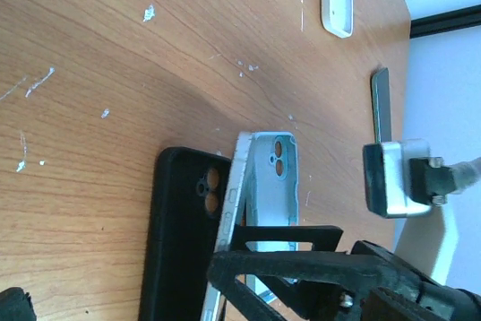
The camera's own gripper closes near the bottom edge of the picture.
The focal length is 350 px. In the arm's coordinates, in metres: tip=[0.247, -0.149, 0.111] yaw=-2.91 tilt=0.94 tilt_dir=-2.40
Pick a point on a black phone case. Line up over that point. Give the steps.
Black phone case: pixel (183, 230)
Where the gripper would land: (26, 252)
Gap right in the picture ≈ 0.096 m
Gap up in the picture ≈ -0.001 m
Picture right, in the arm's axes = (cos(yaw), sin(yaw)) = (cos(-2.91), sin(-2.91)) = (-0.973, -0.230)
Picture up, in the arm's axes = (-sin(yaw), cos(yaw)) = (0.230, -0.973)
Move = gap right × picture right + gap up × picture up = 0.096 × (-0.973, -0.230) + (-0.001) × (0.230, -0.973) = (-0.094, -0.021) m
New position = tip + move = (0.247, -0.149) + (-0.094, -0.021) = (0.153, -0.170) m
Length of the move = √((-0.094)² + (-0.021)²) = 0.096 m
Lined up to begin with (within 0.02 m)? 0.096 ≥ 0.02, so no
